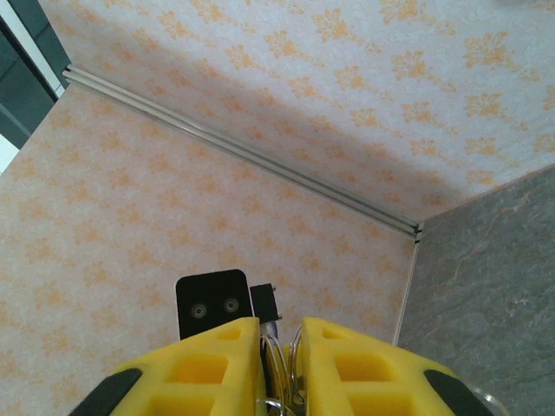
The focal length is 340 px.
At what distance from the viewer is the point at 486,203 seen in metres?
0.638

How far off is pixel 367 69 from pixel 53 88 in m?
2.625

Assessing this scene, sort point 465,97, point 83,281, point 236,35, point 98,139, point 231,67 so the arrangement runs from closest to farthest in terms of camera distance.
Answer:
point 465,97 < point 236,35 < point 231,67 < point 83,281 < point 98,139

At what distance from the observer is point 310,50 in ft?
1.701

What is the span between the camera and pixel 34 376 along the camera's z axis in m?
0.644

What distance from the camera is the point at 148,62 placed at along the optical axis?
0.696m

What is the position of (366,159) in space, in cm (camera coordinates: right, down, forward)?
(18.2, -9.7, 72.4)

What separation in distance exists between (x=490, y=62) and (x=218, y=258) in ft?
2.045

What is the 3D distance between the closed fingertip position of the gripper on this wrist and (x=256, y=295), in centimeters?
11.0

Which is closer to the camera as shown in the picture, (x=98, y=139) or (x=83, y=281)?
(x=83, y=281)

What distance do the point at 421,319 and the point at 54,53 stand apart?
314.1 centimetres

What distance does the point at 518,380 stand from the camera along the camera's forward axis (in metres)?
0.435

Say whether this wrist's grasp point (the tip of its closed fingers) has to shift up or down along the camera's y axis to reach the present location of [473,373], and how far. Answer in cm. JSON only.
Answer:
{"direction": "down", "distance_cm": 21.8}

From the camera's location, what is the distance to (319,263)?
83.2 cm

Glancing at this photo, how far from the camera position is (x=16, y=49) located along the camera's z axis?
201.2 cm

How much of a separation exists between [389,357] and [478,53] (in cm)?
47.6

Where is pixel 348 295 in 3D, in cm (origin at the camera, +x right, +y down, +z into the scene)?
(16.4, 22.1, 82.5)

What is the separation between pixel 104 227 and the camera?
0.747 meters

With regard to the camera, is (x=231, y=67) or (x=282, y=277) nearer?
(x=231, y=67)

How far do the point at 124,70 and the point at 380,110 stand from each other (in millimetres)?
564

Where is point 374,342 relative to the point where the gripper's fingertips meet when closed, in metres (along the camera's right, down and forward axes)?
(0.020, -0.005, -0.018)

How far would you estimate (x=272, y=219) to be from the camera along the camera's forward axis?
0.837 metres

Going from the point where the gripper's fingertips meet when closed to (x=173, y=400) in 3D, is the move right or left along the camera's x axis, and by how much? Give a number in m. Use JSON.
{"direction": "left", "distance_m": 0.019}

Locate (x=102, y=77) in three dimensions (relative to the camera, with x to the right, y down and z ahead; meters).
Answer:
(-0.430, -0.308, 0.811)

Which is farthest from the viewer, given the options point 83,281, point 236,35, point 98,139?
point 98,139

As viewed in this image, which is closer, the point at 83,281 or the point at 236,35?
the point at 236,35

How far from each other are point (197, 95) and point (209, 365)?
740 mm
